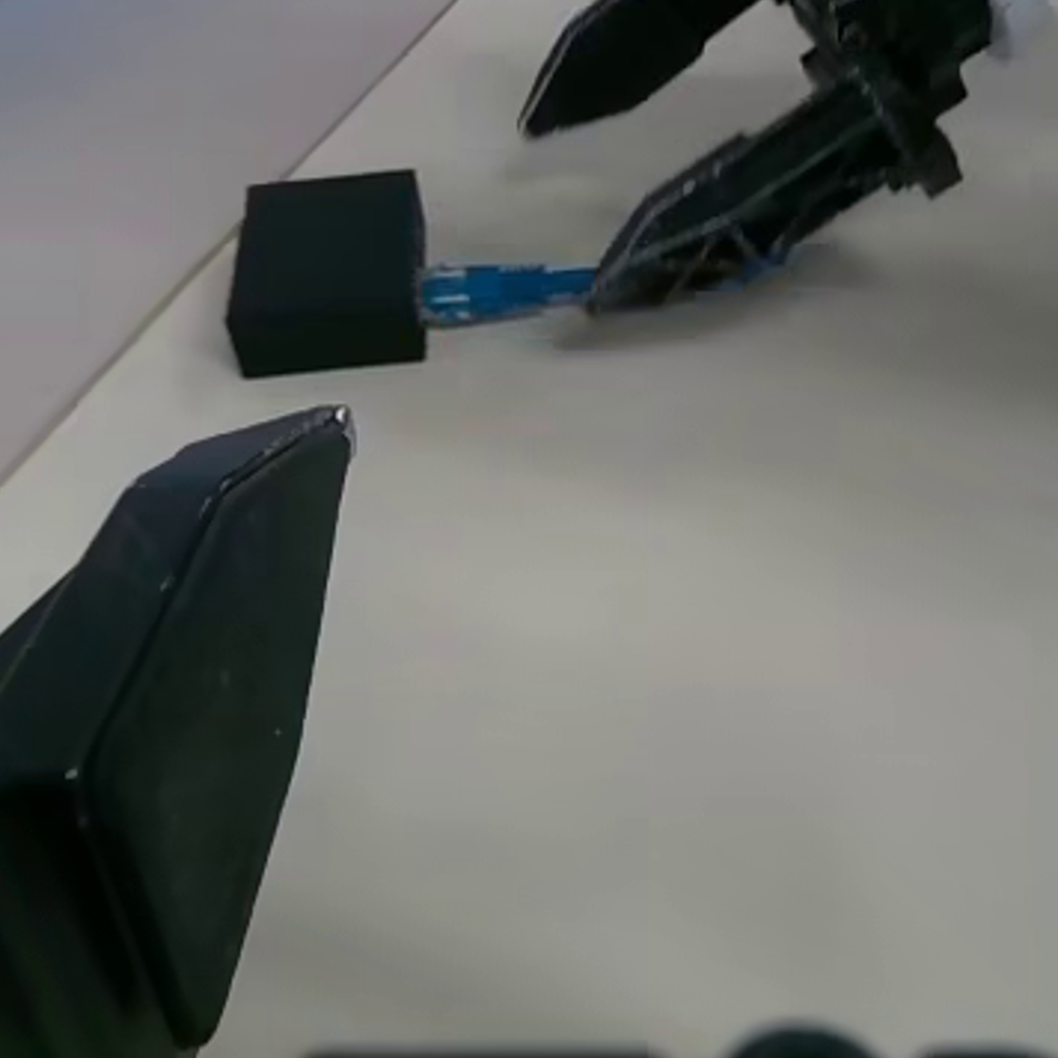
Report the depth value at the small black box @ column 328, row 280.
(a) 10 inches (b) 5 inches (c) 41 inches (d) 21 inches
a

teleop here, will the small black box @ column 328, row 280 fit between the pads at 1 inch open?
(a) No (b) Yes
a

